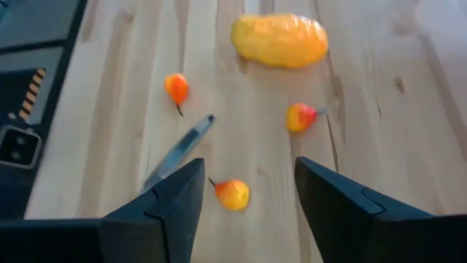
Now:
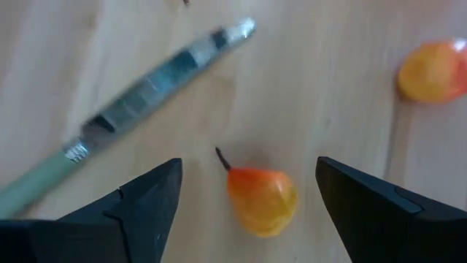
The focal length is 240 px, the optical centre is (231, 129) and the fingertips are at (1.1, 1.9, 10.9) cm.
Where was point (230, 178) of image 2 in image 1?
[216, 188]
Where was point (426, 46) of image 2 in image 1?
[291, 107]
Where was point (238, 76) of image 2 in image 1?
[213, 140]
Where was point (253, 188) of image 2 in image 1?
[225, 190]
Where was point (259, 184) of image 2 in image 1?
[228, 187]
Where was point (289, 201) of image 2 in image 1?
[242, 192]
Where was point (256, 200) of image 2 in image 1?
[227, 194]
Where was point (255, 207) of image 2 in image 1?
[227, 198]
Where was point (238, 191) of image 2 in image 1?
[219, 193]
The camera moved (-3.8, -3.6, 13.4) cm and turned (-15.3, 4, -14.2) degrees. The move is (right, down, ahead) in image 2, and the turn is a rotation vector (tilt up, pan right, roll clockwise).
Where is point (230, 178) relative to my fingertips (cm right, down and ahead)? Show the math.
Match in image 1: (216, 188)
Lens distortion: small
With the camera's turn undone = (216, 188) rotated by (15.3, -4, 14.2) degrees = (194, 116)
Shift in y = 116 - 178 = -62 px
Pixels from centre = 116 - 129 = -13 px
Depth = (focal length * move down - pixels from centre * move ahead) / shift = (240 * (-3.6) - (-13) * 13.4) / (-62) = (-864 - (-174.2)) / (-62) = -689.8 / (-62) = 11.1 cm
Right of the camera = (x - centre x) * depth / focal length = (230 - 231) * 11.1 / 240 = 0.0 cm
Down from the camera = (y - centre y) * depth / focal length = (178 - 129) * 11.1 / 240 = 2.3 cm
Offset = (right, down, depth) - fingertips = (0.0, 2.3, 11.1) - (1.1, 1.9, 10.9) = (-1.1, 0.4, 0.2) cm
If I closed now, would that point be between the fingertips? yes
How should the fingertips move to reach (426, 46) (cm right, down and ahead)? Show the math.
Match in image 1: (291, 107)
Lens distortion: small
With the camera's turn undone = (291, 107) rotated by (15.3, -4, 14.2) degrees = (288, 55)
Shift in x = 288 - 426 = -138 px
Pixels from centre = 288 - 231 = 57 px
Depth = (focal length * move right - pixels from centre * move ahead) / shift = (240 * (-3.8) - 57 * 13.4) / (-138) = (-912 - 763.8) / (-138) = -1675.8 / (-138) = 12.1 cm
Right of the camera ≈ 10.0 cm
Down from the camera ≈ -4.3 cm
Offset = (right, down, depth) - fingertips = (10.0, -4.3, 12.1) - (1.1, 1.9, 10.9) = (8.9, -6.2, 1.2) cm
If I closed now, would that point be between the fingertips? no
